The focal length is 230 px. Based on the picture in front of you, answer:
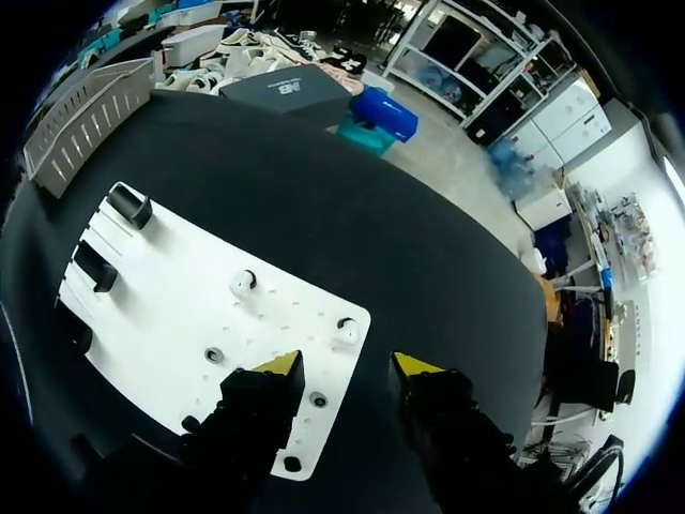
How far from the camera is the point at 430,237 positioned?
9.55 inches

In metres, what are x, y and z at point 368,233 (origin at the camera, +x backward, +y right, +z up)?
(-0.214, 0.021, 0.034)

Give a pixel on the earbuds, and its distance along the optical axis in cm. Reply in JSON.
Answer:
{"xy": [245, 282], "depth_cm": 14.5}

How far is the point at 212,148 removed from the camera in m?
0.19

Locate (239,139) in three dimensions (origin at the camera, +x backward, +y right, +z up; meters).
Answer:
(-0.200, -0.120, 0.144)

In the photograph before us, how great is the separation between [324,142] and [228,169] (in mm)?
116

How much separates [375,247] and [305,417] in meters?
0.16

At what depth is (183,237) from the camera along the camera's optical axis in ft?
0.48

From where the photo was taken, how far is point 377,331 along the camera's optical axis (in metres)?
0.19

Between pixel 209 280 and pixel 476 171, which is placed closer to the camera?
pixel 209 280

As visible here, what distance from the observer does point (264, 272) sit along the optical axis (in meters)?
0.16

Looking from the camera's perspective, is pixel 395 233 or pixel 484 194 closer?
pixel 395 233

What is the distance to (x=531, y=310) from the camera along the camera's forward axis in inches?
11.45

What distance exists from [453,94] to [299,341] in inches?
120.38

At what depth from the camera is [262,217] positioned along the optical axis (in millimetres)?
183

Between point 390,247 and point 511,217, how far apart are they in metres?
2.36

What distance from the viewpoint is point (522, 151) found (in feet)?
5.88

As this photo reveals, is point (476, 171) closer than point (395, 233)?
No
